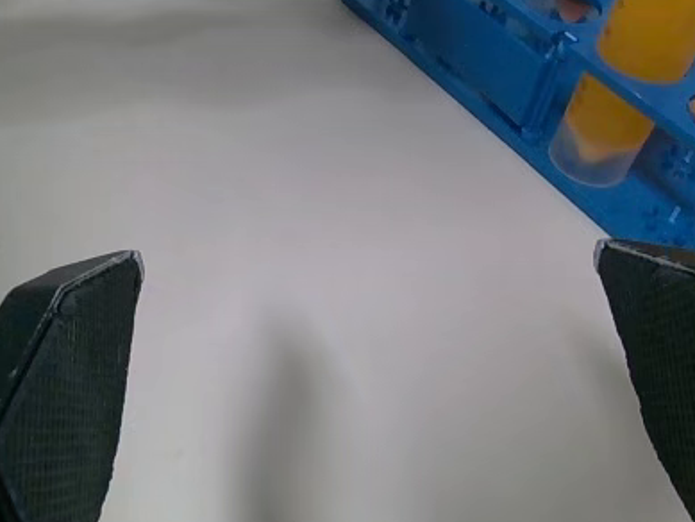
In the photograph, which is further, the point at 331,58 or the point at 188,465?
the point at 331,58

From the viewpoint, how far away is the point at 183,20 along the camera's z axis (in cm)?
26.6

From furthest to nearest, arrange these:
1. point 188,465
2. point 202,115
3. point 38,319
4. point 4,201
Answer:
point 202,115
point 4,201
point 188,465
point 38,319

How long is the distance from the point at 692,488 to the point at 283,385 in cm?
10.4

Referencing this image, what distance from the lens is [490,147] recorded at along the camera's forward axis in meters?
0.247

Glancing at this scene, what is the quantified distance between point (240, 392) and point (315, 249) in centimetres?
5.1

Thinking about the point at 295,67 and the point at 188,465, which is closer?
the point at 188,465

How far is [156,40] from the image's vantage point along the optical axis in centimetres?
25.5

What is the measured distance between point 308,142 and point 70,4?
11.4 centimetres

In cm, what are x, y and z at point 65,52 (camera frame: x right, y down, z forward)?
(-9.9, -7.3, 24.2)

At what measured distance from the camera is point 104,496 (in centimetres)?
8.5

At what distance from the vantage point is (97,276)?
0.284 feet

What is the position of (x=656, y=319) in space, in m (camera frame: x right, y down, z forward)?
(0.038, 0.007, 0.089)

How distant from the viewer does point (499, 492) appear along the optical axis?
160 millimetres

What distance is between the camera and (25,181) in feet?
0.656

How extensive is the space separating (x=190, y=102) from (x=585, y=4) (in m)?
0.135

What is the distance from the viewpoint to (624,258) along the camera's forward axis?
9.7 centimetres

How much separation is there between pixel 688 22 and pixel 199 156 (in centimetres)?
14.4

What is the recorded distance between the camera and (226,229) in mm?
199

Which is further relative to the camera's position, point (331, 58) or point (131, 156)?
point (331, 58)

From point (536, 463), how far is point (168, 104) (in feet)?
0.518

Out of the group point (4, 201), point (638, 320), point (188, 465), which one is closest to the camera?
point (638, 320)

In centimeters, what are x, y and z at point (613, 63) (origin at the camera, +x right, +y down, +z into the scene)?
(7.7, -5.8, 20.9)
